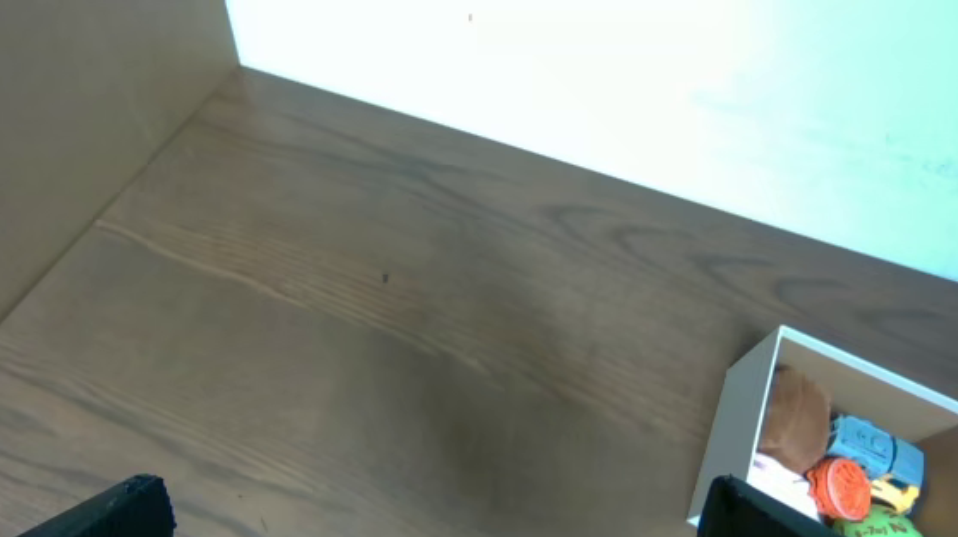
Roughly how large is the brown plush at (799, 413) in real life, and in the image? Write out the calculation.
Real span ≈ 8.5 cm
Edges: (786, 468), (808, 379)
Span in the image = sqrt((808 - 786)^2 + (468 - 379)^2) = 92 px
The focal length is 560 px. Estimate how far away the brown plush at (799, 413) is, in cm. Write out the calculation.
Depth = focal length * real span / span in the image = 560 * 8.5 / 92 = 51.7 cm
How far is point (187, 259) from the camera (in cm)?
65.7
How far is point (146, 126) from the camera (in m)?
0.710
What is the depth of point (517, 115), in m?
0.739
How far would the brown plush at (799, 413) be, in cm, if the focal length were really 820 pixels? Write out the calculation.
Depth = focal length * real span / span in the image = 820 * 8.5 / 92 = 75.8 cm
